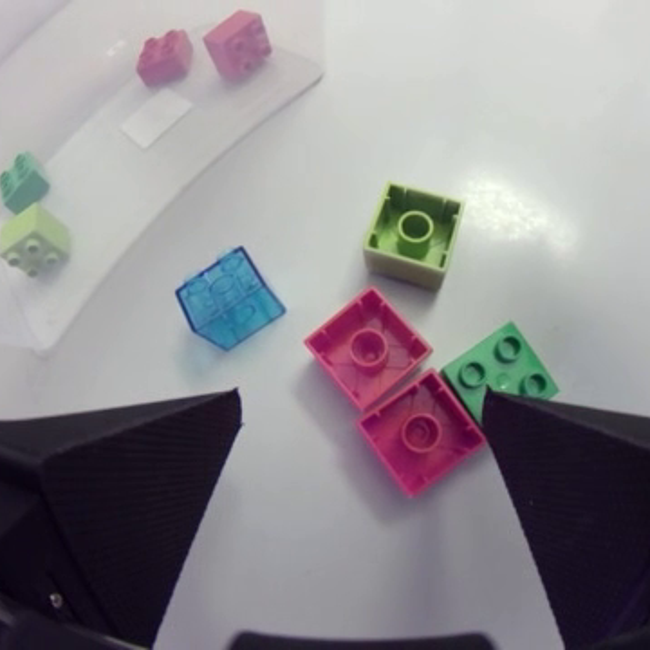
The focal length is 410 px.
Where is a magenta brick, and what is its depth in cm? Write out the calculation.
Position in the image: (367, 345)
Opposite edges: (332, 376), (402, 318)
Apparent span = sqrt((402 - 332)^2 + (376 - 318)^2) = 91 px
Actual span: about 3.1 cm
Distance from the camera = focal length * actual span / apparent span = 410 * 3.1 / 91 = 14.0 cm
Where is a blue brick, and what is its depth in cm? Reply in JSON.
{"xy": [226, 298], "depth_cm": 13.9}
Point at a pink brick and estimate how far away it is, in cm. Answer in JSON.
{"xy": [419, 430], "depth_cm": 13.0}
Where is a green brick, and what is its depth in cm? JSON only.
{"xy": [499, 363], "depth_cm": 13.6}
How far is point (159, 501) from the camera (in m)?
0.065
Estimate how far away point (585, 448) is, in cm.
5.8
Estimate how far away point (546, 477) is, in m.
0.072
